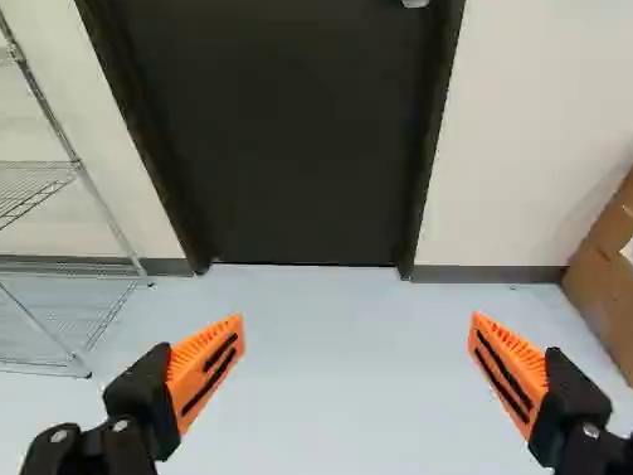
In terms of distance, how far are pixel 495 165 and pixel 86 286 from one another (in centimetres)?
176.0

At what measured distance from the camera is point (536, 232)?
109.6cm

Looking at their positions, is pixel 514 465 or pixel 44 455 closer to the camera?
pixel 44 455

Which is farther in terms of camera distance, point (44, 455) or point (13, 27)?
point (13, 27)

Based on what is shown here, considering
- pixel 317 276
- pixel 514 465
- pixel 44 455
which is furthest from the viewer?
pixel 317 276

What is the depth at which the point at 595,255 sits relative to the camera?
1.005 m

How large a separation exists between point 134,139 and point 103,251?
0.637 metres

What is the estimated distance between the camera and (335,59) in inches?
36.39

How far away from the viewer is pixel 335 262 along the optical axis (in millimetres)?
1422

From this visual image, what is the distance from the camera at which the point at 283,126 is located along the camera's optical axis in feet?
3.592

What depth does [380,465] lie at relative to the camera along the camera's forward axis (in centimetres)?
78.6

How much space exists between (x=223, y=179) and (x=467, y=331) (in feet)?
3.702

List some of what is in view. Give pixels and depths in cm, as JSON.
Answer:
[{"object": "shut dark door", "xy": [277, 103], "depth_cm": 104.8}]

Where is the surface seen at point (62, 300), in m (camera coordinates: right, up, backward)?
(-1.077, -0.272, -1.377)

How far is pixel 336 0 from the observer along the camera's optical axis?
840 mm

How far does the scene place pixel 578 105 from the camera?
0.834 m

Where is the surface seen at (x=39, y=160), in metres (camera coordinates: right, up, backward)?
(-1.027, 0.284, -1.238)

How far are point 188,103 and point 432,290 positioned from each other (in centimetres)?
117.1
